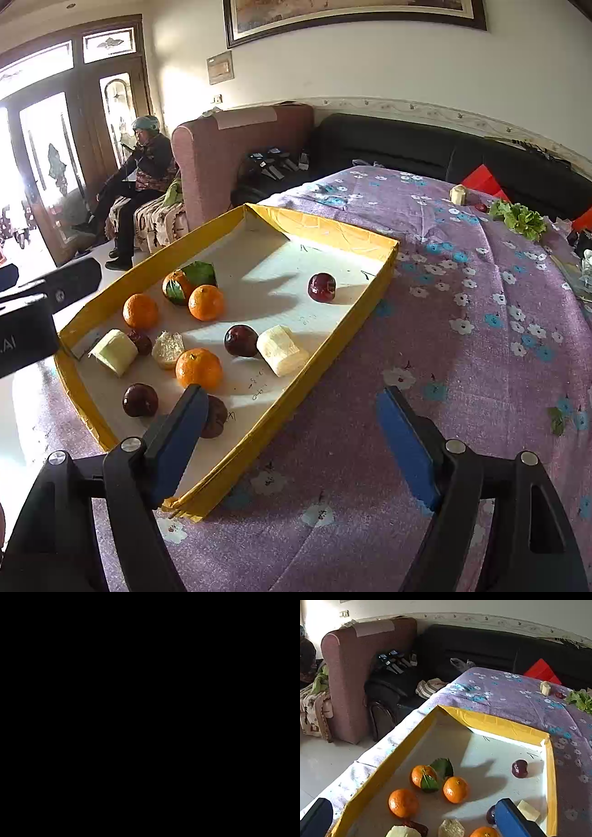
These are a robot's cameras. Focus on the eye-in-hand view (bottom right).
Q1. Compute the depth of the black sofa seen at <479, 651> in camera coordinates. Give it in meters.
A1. Its depth is about 1.514 m.

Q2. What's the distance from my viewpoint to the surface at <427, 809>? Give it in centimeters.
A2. The depth is 23.0 cm.

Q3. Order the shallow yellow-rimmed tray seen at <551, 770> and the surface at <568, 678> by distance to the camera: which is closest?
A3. Should be the shallow yellow-rimmed tray seen at <551, 770>.

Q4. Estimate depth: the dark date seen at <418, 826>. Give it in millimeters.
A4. 192 mm, roughly.

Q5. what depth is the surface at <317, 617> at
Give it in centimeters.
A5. About 212.8 cm.

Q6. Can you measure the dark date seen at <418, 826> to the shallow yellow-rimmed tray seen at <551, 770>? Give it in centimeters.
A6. That's roughly 20.6 cm.

